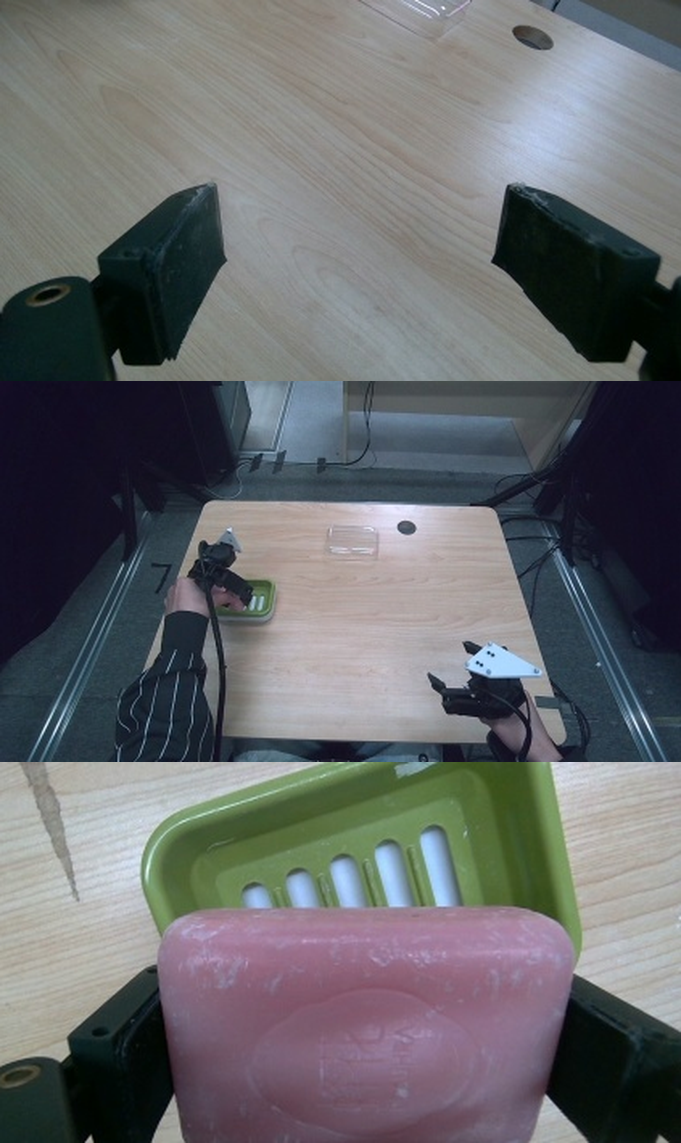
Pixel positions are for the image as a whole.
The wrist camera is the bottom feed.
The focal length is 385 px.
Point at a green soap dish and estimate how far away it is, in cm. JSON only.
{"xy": [502, 832], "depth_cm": 13.4}
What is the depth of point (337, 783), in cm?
11.5
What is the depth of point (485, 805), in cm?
13.6
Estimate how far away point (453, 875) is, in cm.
14.6
